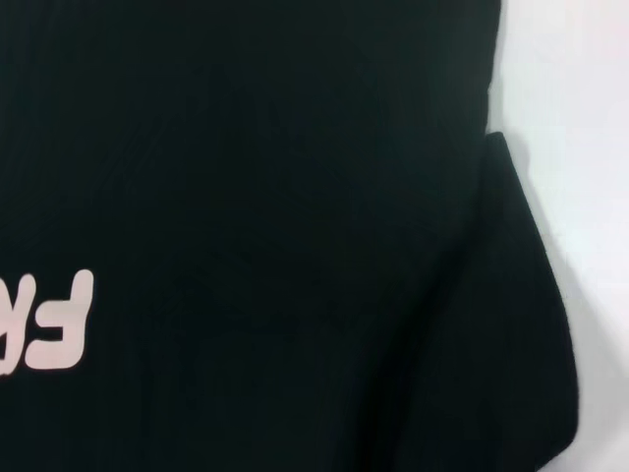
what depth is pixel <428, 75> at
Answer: 10.2 in
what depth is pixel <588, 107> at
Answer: 8.9 in
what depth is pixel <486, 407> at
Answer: 7.9 in
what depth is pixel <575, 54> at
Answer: 9.3 in
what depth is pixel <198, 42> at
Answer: 12.7 in
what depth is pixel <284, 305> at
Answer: 9.6 in
